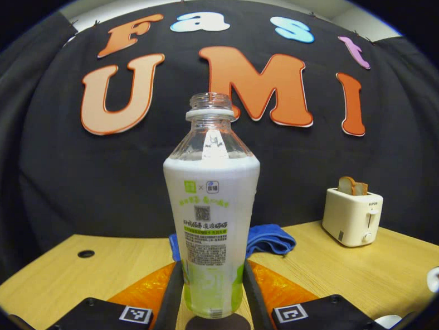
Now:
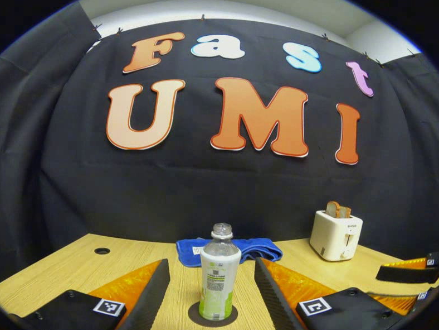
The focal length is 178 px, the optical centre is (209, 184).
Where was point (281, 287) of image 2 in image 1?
on the gripper
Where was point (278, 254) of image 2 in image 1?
[291, 243]
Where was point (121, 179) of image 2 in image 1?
[99, 168]
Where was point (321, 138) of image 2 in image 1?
[325, 107]
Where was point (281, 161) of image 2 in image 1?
[282, 133]
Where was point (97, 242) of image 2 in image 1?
[82, 244]
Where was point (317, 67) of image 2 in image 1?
[310, 38]
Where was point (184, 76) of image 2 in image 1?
[163, 51]
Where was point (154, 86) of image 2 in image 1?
[130, 64]
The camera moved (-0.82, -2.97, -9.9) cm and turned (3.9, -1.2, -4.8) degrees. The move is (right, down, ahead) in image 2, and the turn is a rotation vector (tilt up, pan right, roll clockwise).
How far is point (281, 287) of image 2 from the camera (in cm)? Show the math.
Same point in image 1: it moves with the camera, so can't triangulate
Depth ≈ 9.4 cm
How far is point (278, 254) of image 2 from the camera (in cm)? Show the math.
Same point in image 1: (291, 243)
Lens distortion: too large to triangulate
Depth ≈ 50.4 cm
